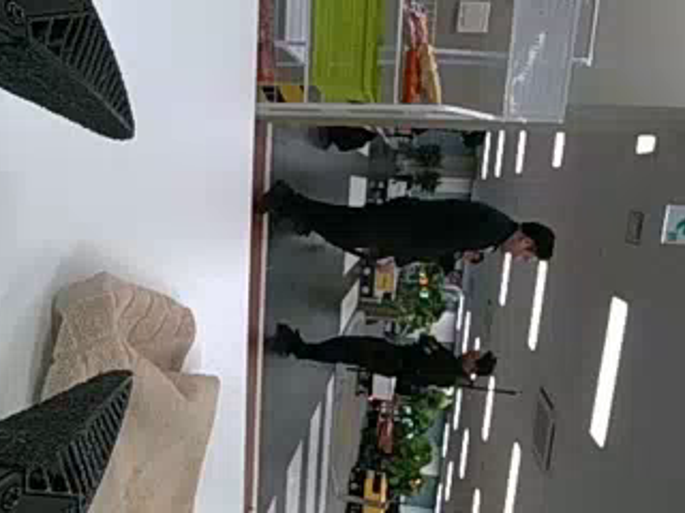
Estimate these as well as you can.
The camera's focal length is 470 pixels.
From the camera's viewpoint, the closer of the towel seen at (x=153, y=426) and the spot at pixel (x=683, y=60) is the towel seen at (x=153, y=426).
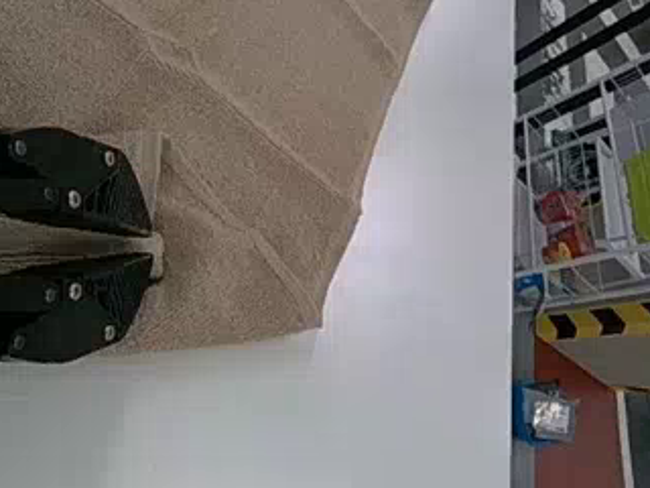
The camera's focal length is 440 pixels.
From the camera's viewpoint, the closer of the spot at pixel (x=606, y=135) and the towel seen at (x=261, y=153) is the towel seen at (x=261, y=153).
